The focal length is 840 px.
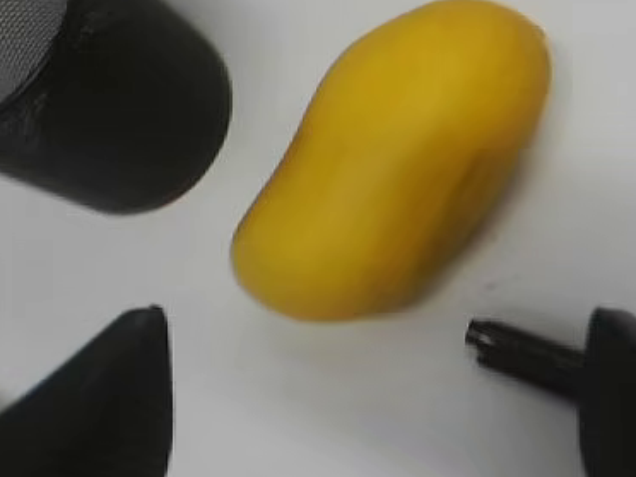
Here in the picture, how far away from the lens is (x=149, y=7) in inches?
10.51

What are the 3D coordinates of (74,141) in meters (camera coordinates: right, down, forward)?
(-0.072, -0.029, 0.250)

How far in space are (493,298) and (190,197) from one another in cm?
11.3

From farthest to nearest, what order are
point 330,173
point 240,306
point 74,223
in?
point 74,223 → point 240,306 → point 330,173

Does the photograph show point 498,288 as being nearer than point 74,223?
Yes

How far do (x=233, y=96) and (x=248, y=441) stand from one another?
4.72 inches

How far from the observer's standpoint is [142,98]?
263 millimetres

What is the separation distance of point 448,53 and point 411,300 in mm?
82

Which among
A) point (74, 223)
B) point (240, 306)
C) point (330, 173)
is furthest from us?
point (74, 223)

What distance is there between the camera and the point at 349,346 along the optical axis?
0.27 meters

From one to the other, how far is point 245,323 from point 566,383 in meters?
0.11

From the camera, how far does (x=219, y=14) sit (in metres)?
0.32

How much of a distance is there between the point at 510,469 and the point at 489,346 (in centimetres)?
3.6

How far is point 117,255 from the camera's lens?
309 millimetres

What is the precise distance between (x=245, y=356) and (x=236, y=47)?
11.3 cm

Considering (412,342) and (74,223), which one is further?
(74,223)

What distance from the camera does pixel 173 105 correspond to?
11.00 inches

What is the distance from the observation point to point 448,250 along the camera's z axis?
0.831ft

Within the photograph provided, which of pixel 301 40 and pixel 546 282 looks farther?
pixel 301 40

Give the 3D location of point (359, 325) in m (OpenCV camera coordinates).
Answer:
(0.014, 0.028, 0.274)

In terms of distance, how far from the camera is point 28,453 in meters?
0.09

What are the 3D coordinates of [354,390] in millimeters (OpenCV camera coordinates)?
(12, 47, 271)

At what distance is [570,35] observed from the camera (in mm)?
270
